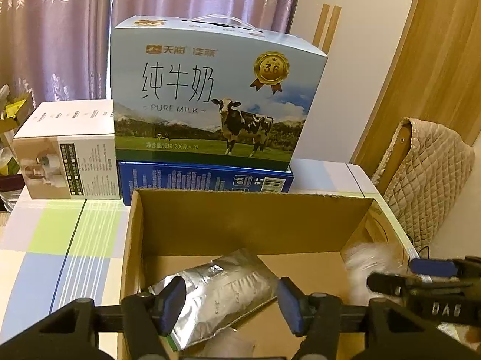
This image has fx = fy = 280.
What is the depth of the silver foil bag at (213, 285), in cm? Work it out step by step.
Actual span ~ 7.9 cm
Opposite edges: (204, 264), (231, 324)
Span in the image = sqrt((231 - 204)**2 + (324 - 264)**2) = 66 px
Distance from the camera = focal length * actual span / span in the image = 280 * 7.9 / 66 = 33.5 cm
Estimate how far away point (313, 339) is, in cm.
7.0
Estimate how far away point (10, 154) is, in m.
0.723
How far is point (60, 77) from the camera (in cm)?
110.5
